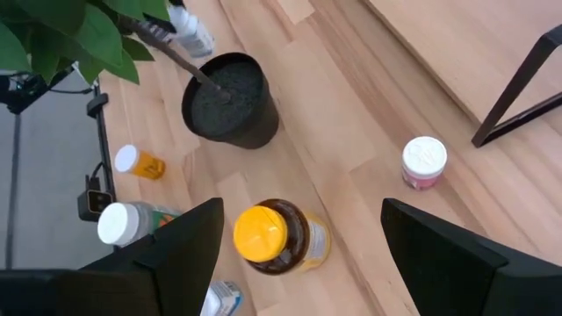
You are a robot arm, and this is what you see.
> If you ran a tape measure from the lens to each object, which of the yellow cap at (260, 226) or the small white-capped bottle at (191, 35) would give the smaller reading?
the yellow cap
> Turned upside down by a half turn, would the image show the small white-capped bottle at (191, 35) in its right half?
yes
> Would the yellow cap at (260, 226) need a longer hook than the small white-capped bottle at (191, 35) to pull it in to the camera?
no
